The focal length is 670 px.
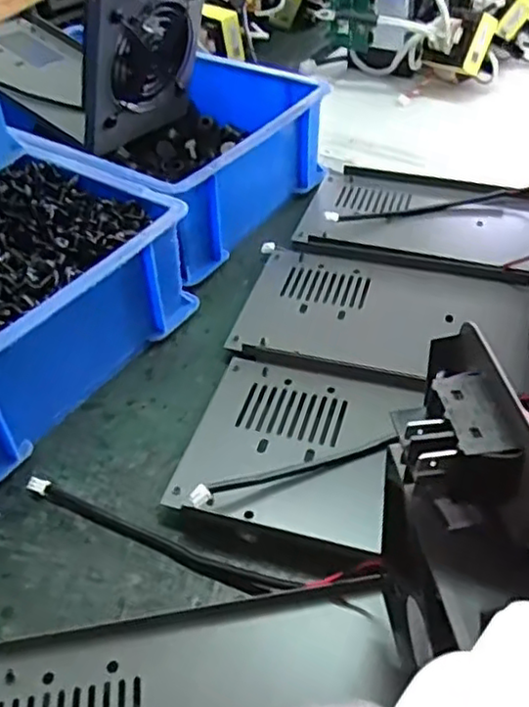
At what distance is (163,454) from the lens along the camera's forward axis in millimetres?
379

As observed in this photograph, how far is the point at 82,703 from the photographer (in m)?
0.280

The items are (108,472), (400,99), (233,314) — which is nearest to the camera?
(108,472)

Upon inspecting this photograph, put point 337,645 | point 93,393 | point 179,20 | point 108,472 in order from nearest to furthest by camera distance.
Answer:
point 337,645 < point 108,472 < point 93,393 < point 179,20

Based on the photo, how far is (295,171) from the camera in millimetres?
556

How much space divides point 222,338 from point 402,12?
1.594 ft

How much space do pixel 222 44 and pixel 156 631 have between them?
68.5 cm

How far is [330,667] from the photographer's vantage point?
0.939ft

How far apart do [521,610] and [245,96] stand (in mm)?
541

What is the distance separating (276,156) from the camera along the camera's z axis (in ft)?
1.785

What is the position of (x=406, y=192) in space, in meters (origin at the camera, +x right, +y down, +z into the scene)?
(0.119, -0.135, 0.554)

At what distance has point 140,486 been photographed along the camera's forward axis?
36.7cm

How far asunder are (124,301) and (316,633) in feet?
0.726

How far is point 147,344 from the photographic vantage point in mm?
443

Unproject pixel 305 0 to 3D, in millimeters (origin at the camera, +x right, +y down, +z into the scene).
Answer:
(55, -473, 878)

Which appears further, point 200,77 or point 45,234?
point 200,77

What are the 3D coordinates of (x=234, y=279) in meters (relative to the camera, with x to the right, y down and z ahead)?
(-0.022, -0.055, 0.496)

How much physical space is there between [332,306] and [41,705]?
0.910 feet

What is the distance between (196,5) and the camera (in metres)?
0.521

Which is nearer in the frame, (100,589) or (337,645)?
(337,645)

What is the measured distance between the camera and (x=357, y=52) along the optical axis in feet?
2.575

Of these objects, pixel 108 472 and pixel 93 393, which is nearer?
pixel 108 472

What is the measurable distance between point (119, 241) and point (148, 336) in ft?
0.232
